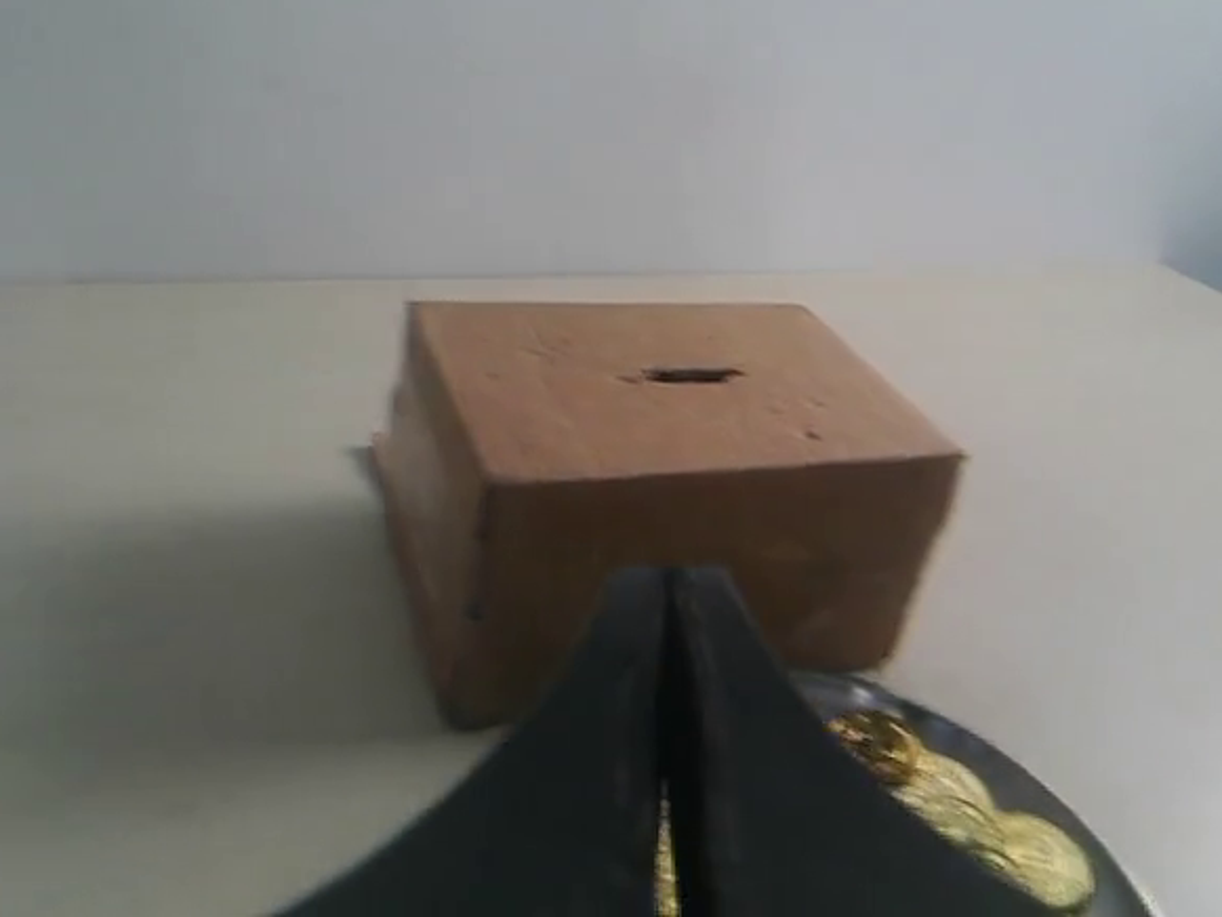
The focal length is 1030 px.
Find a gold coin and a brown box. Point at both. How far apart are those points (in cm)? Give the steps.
Gold coin: at (1052, 865), depth ≈ 35.7 cm
Brown box: at (571, 442), depth ≈ 35.4 cm
Gap in the image plane ≈ 21.9 cm
Depth gap = 35.7 - 35.4 = 0.3 cm
Distance = √(gap in the image plane² + depth gap²) = √(21.9² + 0.3²) = 21.9 cm
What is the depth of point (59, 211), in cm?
59.1
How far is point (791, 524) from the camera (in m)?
0.384
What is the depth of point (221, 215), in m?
0.631
